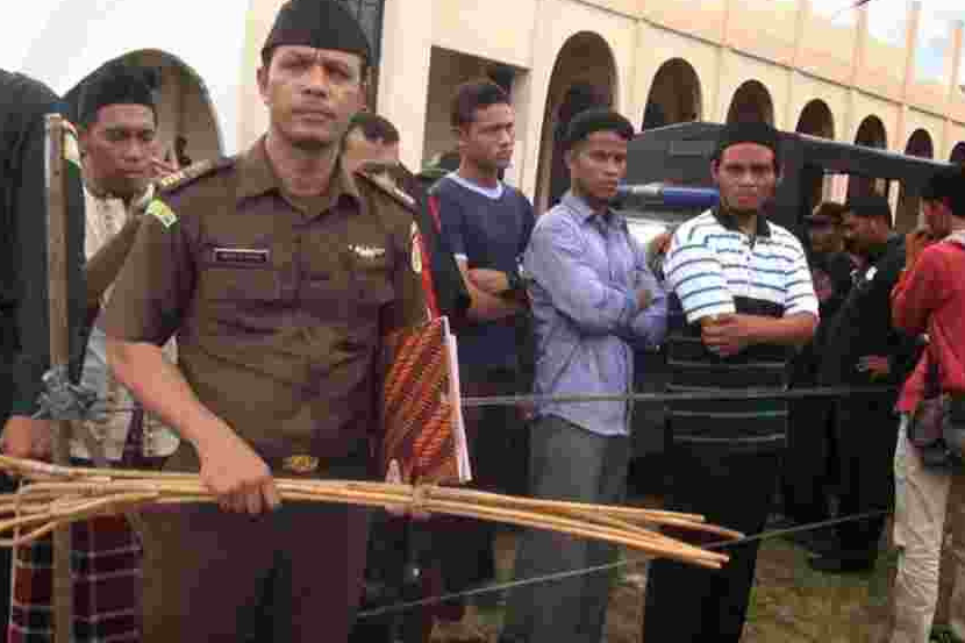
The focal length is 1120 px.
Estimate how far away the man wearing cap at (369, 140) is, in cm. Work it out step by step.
Edge pixels: (365, 111), (365, 167)
Actual span ≈ 20.5 cm
Span in the image = 167 - 111 = 56 px
Depth = focal length * actual span / span in the image = 1120 * 20.5 / 56 = 410.0 cm
